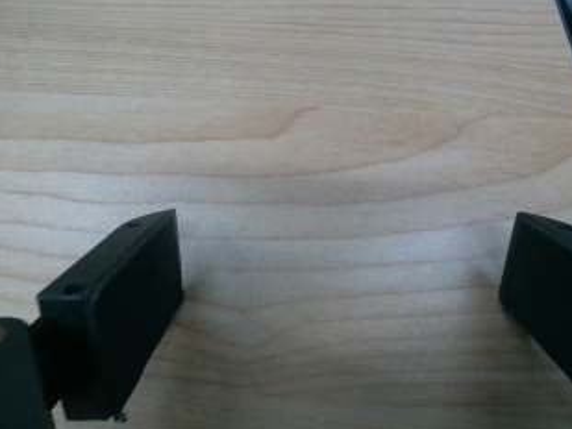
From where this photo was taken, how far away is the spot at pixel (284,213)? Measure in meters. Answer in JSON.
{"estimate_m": 0.111}
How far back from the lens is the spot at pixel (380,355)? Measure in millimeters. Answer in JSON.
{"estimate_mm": 93}
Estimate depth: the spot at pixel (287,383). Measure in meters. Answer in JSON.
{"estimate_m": 0.091}
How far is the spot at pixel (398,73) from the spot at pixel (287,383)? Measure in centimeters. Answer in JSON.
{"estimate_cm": 10.2}
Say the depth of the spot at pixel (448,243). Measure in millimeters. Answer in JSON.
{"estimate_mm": 105}
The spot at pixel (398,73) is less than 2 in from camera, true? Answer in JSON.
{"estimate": false}
